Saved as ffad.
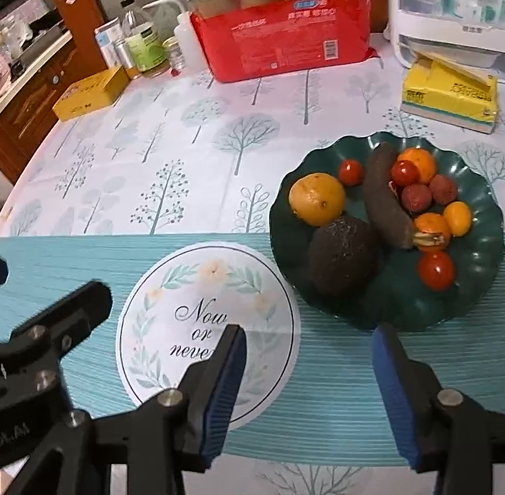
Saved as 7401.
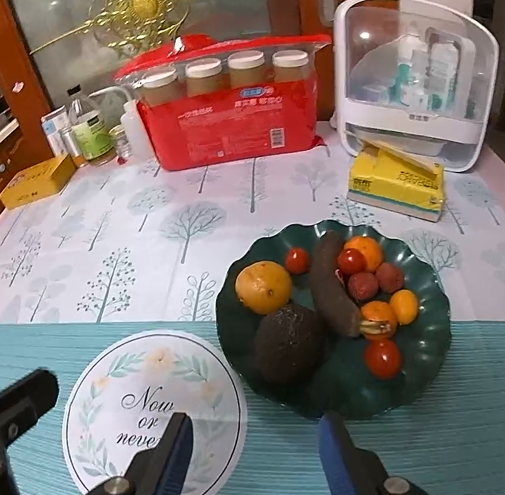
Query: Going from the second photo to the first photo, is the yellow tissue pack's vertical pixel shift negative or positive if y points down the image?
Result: negative
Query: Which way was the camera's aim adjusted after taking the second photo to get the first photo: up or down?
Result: down
